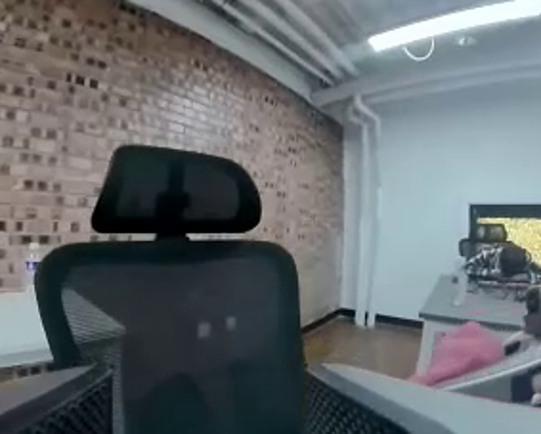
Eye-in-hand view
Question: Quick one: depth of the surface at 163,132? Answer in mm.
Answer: 1529 millimetres

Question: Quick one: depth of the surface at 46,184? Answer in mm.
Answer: 1010 millimetres

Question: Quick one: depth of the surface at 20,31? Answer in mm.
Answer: 873 millimetres

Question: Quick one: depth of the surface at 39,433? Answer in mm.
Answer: 42 millimetres

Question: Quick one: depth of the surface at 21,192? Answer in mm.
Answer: 921 millimetres

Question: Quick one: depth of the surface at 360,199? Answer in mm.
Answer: 3469 millimetres

